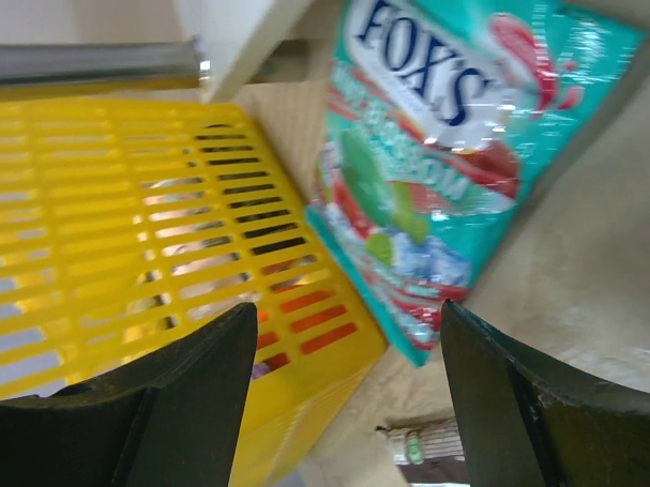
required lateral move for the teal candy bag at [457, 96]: right
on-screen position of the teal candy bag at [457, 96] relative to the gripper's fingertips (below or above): above
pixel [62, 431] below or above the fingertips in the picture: below
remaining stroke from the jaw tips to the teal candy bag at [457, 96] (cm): 5.1
